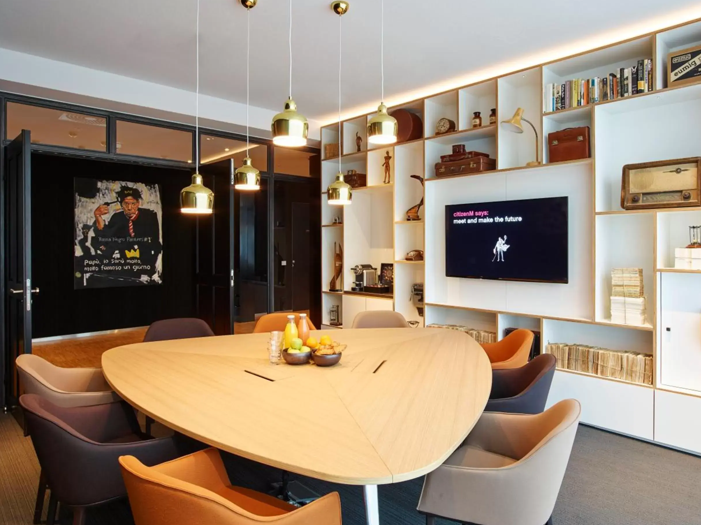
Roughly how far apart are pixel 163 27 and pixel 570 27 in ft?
10.4

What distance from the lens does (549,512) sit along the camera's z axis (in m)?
1.81

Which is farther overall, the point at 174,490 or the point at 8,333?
the point at 8,333

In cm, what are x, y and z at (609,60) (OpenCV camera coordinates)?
(224, -174, 392)

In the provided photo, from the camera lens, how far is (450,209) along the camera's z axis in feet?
16.5

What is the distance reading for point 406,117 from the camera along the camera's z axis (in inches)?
207

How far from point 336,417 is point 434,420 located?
0.39 m

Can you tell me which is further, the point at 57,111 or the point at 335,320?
the point at 335,320

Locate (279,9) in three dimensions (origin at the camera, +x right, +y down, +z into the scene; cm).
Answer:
(-51, -183, 337)

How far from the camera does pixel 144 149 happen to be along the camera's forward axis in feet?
17.3

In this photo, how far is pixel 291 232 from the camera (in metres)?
8.62

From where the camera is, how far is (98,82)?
4.66 m

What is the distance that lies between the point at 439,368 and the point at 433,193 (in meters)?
2.95

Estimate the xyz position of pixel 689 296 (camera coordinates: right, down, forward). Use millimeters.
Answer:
(2621, 265, 3561)

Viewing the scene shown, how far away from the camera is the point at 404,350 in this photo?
316cm

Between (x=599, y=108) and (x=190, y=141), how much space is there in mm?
4423

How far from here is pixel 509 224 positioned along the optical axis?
456 centimetres

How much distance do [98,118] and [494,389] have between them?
4.66 meters

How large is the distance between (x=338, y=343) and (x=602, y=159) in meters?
2.74

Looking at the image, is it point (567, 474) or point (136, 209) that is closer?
point (567, 474)

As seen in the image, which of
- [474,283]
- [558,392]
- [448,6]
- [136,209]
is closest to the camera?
[448,6]

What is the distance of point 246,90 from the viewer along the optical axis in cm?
521

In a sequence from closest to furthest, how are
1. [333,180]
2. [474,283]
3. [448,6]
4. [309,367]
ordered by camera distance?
[309,367] < [448,6] < [474,283] < [333,180]
